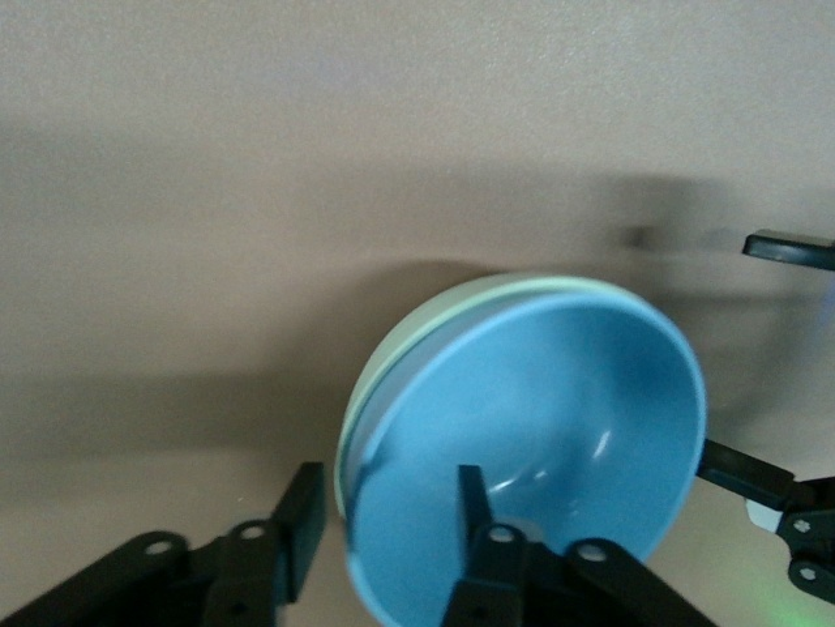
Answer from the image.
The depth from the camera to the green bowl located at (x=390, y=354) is sixteen centimetres.
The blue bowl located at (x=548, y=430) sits nine centimetres from the gripper's fingertips.
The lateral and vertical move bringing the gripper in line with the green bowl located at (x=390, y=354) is zero centimetres to the right and five centimetres up.
